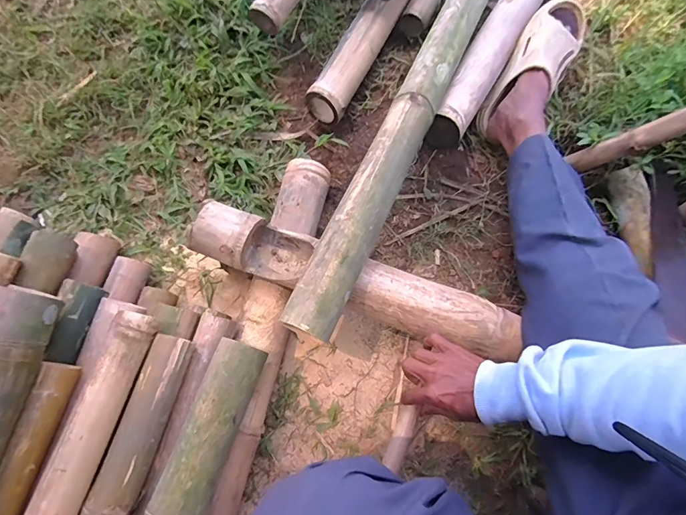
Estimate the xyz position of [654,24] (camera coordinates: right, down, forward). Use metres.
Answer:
(0.626, -0.465, 0.785)

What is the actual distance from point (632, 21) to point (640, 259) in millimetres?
500

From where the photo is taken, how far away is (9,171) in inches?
32.03

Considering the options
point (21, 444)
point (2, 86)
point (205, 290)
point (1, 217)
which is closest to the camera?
point (21, 444)

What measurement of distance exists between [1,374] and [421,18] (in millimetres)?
943

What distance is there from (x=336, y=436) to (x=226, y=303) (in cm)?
30.6

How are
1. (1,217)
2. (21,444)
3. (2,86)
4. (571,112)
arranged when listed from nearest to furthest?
1. (21,444)
2. (1,217)
3. (571,112)
4. (2,86)

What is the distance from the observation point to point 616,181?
736 mm

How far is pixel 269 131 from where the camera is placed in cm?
86.5

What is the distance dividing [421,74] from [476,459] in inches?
25.54

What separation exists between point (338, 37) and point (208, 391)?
818 millimetres

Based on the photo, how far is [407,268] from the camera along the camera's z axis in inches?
29.67

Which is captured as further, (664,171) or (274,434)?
(664,171)

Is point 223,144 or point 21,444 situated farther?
point 223,144

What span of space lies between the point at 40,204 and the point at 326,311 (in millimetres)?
668

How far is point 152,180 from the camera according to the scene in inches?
32.27

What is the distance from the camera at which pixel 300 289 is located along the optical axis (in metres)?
0.496

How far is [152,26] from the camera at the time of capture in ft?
3.035

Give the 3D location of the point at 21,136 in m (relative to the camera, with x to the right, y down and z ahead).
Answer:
(-0.667, -0.247, 0.821)

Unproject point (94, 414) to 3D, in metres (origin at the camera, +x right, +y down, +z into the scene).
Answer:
(-0.310, 0.197, 0.468)

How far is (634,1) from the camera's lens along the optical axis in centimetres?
80.8

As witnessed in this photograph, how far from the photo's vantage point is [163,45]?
910mm
